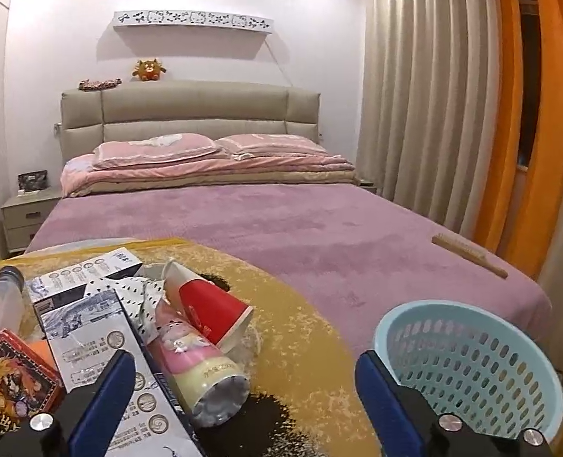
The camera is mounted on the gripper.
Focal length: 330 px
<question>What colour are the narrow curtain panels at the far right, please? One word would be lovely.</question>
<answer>Orange</answer>
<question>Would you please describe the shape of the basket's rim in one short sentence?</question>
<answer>The basket's rim is rounded.</answer>
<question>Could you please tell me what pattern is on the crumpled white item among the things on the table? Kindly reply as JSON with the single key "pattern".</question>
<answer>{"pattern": "black dots"}</answer>
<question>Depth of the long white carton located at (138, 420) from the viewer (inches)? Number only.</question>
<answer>5.6</answer>
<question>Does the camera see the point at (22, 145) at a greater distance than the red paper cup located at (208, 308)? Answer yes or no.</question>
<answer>yes</answer>
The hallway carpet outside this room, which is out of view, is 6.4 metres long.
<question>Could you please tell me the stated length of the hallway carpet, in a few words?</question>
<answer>6.4 metres long</answer>
